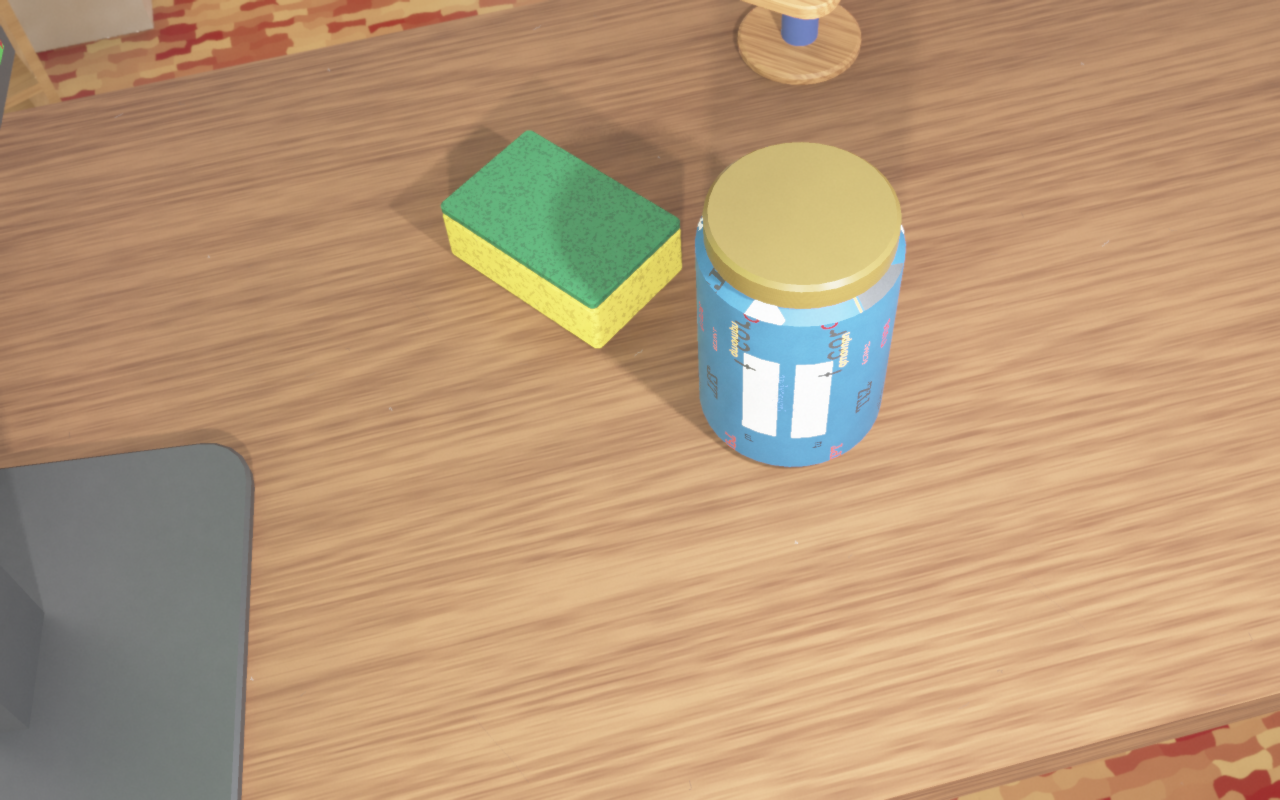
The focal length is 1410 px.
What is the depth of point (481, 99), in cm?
81.7
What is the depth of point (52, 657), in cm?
62.2
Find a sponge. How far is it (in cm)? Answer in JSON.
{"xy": [563, 237], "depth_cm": 70.4}
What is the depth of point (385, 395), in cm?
70.4
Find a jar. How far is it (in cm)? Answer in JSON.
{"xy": [796, 301], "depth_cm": 56.3}
